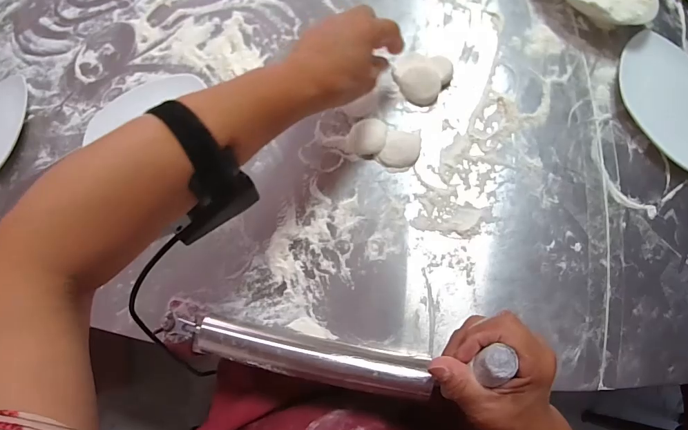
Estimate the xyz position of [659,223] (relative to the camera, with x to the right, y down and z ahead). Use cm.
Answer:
(34.6, 0.4, 36.7)

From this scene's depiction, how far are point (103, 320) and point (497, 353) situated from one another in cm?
37.7

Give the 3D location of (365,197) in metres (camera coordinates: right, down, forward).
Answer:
(0.020, -0.017, 0.397)

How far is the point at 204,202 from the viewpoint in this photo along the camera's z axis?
26.3 cm

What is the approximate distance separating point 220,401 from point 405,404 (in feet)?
0.68

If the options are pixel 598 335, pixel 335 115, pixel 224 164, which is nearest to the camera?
pixel 224 164

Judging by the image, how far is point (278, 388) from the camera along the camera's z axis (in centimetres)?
39.9

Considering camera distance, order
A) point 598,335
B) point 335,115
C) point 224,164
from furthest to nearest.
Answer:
point 335,115 → point 598,335 → point 224,164

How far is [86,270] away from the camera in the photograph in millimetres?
185

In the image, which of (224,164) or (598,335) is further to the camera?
(598,335)

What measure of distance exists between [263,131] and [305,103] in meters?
0.04

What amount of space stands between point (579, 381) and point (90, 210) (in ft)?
1.34

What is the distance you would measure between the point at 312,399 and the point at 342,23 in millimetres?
344

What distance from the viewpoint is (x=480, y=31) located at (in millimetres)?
440

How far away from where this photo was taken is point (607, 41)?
43.2 cm

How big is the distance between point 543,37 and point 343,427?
47.5 cm

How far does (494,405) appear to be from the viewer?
9.56 inches

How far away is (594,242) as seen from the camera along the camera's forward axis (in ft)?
1.20

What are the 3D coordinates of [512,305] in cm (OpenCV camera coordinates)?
(15.5, 8.0, 35.7)

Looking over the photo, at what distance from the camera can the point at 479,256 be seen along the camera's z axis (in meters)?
0.37

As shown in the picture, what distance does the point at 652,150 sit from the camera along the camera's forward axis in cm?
38.9
